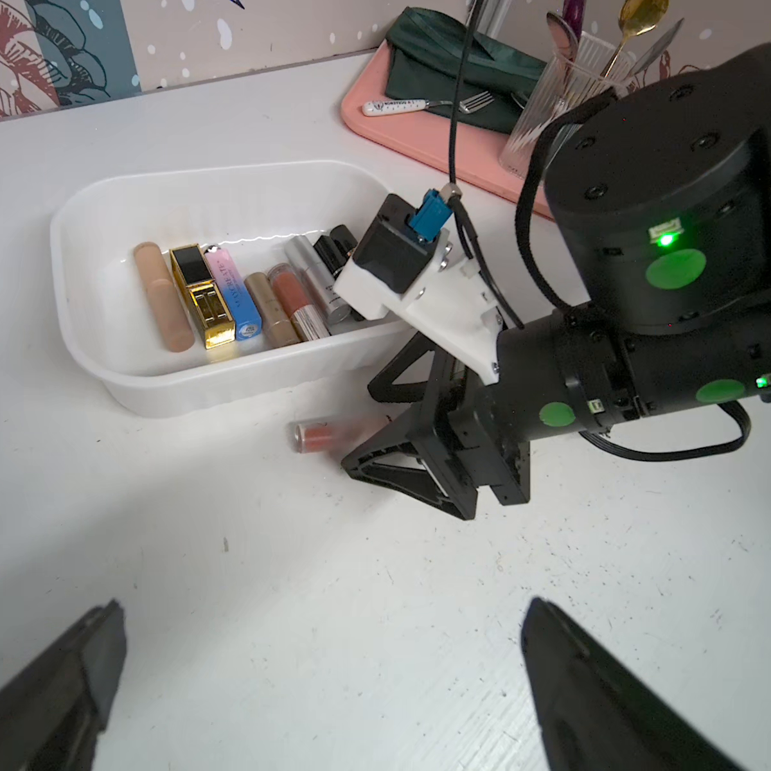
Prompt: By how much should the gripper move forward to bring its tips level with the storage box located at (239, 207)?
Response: 0.301 m

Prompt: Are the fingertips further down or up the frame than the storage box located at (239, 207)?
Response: down

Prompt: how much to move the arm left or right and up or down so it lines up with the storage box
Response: 0.067 m left, then 0.045 m up

